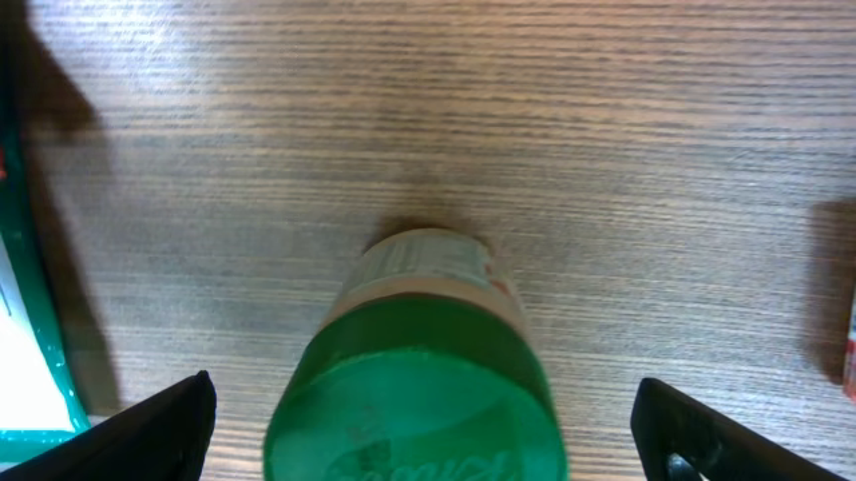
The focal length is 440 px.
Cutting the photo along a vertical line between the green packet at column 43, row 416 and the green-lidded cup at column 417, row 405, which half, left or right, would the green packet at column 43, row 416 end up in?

left

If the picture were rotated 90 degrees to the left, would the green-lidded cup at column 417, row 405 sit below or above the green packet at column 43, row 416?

above

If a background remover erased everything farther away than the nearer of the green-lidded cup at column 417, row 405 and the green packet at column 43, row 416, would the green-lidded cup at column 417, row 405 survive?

yes

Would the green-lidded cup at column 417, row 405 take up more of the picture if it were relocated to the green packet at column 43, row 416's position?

no

